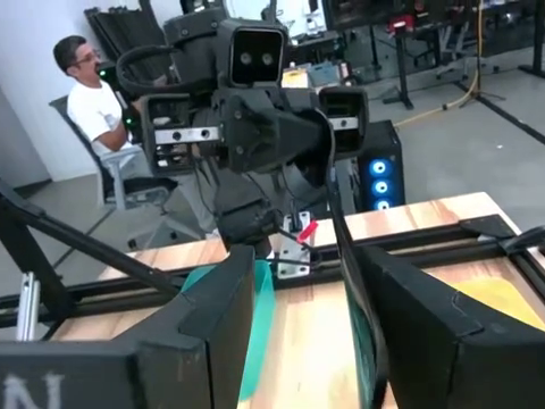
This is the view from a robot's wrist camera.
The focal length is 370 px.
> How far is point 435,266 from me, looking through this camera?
0.53 metres
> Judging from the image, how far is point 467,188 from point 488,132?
0.95 metres
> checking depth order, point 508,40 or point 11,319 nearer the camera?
Point 11,319
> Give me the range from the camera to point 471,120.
3.18 metres
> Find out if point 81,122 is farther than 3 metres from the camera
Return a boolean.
False
